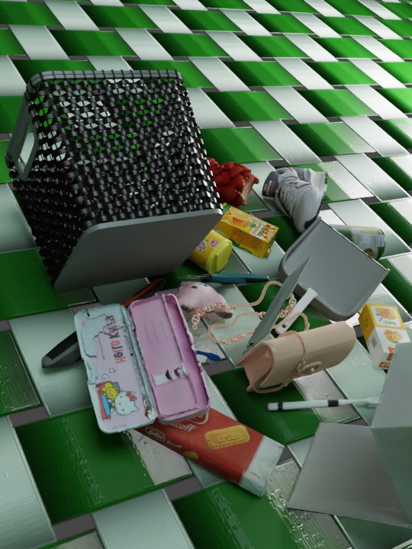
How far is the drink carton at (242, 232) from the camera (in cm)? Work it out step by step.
Edges: (220, 219), (272, 244)
Actual size across the line of sight ≈ 10.8 cm
Apparent size = √((272 − 220)² + (244 − 219)²) = 58 px
Focal length ≈ 700 px
Depth = focal length × actual size ÷ apparent size = 700 × 10.8 ÷ 58 = 130.3 cm
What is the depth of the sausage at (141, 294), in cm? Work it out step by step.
Edges: (125, 307), (165, 277)
Actual size across the line of sight ≈ 7.9 cm
Apparent size = √((165 − 125)² + (307 − 277)²) = 50 px
Depth = focal length × actual size ÷ apparent size = 700 × 7.9 ÷ 50 = 110.6 cm
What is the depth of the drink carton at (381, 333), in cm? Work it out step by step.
Edges: (364, 305), (387, 369)
Actual size across the line of sight ≈ 11.4 cm
Apparent size = √((387 − 364)² + (369 − 305)²) = 68 px
Depth = focal length × actual size ÷ apparent size = 700 × 11.4 ÷ 68 = 117.4 cm
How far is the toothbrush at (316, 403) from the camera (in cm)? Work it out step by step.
Edges: (266, 407), (379, 400)
Actual size across the line of sight ≈ 16.8 cm
Apparent size = √((379 − 266)² + (407 − 400)²) = 113 px
Depth = focal length × actual size ÷ apparent size = 700 × 16.8 ÷ 113 = 104.1 cm
